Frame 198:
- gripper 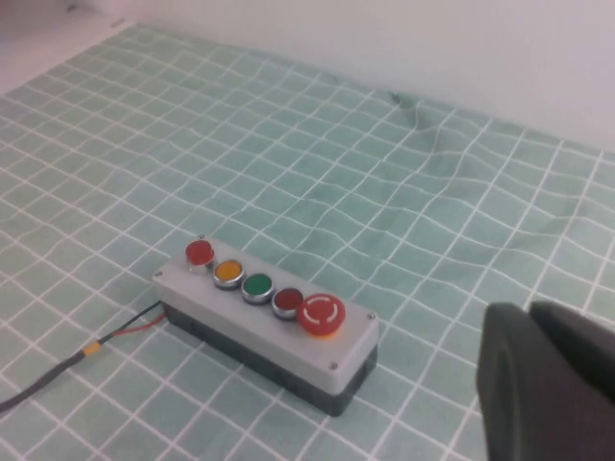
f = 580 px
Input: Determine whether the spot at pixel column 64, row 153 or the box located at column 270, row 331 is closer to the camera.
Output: The box located at column 270, row 331.
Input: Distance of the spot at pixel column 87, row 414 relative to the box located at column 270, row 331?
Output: Approximately 17.8 centimetres.
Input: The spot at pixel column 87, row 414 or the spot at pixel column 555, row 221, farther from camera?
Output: The spot at pixel column 555, row 221.
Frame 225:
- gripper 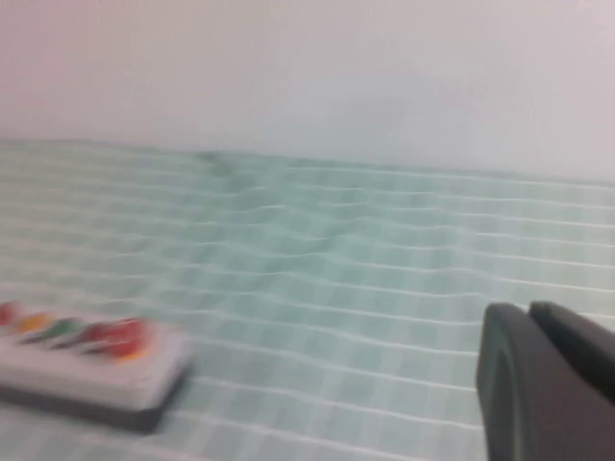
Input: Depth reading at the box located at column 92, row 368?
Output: Approximately 49.3 centimetres.
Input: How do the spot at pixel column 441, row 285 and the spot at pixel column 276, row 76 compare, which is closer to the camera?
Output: The spot at pixel column 441, row 285.
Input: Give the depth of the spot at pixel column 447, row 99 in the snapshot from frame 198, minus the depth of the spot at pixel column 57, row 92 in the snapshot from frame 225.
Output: -17.5 centimetres.
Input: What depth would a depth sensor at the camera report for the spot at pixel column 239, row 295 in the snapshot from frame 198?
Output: Approximately 50.7 centimetres.
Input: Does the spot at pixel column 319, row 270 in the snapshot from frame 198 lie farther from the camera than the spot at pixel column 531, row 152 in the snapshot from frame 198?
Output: No.
